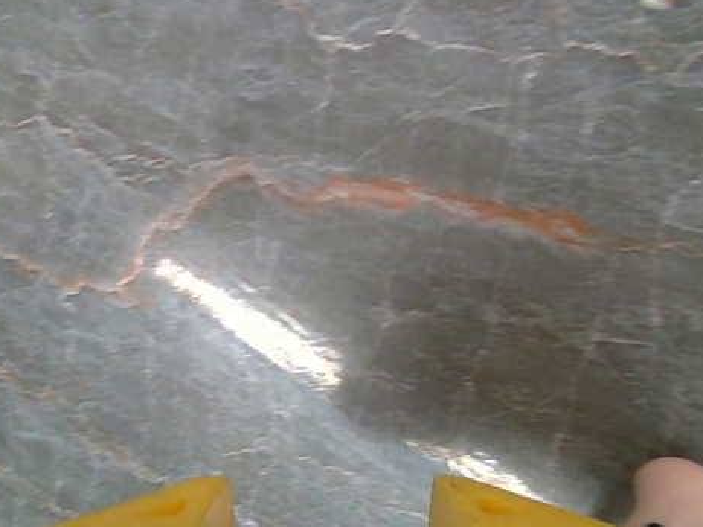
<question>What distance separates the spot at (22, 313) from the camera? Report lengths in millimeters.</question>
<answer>Roughly 152mm</answer>
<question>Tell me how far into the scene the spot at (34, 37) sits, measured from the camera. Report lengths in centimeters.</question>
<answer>Roughly 14.1cm</answer>
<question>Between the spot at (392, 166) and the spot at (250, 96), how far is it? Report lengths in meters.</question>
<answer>Roughly 0.034m</answer>
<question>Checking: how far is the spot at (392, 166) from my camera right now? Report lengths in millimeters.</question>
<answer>Roughly 120mm</answer>
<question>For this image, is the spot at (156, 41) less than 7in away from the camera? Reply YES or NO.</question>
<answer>YES</answer>
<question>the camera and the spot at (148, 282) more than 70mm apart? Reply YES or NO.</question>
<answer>YES</answer>
